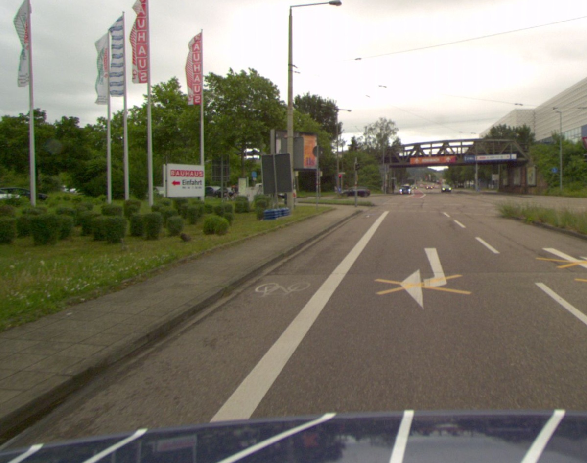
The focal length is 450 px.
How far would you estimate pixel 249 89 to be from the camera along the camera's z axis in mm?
43552

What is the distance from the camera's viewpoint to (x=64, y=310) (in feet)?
20.9

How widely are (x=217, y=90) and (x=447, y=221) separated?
1359 inches

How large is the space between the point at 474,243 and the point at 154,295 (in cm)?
779

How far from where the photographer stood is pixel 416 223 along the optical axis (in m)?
17.5

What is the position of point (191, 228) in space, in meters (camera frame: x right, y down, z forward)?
(-3.42, -0.19, 17.84)

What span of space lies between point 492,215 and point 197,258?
17.1 m

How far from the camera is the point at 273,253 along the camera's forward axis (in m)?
10.7

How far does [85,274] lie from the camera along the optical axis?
7.63m

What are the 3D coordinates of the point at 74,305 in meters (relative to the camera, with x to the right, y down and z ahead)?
(-2.53, 0.87, 6.51)

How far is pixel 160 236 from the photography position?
46.3 ft

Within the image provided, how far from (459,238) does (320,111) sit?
6626 centimetres

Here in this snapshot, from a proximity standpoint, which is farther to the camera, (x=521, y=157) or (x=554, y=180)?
(x=521, y=157)

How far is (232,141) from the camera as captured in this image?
46341 millimetres

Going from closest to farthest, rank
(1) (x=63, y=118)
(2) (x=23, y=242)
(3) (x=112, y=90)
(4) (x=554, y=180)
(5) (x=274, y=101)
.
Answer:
(2) (x=23, y=242), (3) (x=112, y=90), (1) (x=63, y=118), (5) (x=274, y=101), (4) (x=554, y=180)

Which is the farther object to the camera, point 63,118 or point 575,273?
point 63,118

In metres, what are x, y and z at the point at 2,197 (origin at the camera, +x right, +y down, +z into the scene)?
(-17.41, -2.41, 33.78)

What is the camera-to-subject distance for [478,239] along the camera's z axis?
474 inches

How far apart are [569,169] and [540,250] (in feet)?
160

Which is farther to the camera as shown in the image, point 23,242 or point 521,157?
point 521,157

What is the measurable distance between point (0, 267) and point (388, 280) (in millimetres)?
7746

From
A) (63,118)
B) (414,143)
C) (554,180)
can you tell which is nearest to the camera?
(63,118)

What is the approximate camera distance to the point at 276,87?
4766 cm
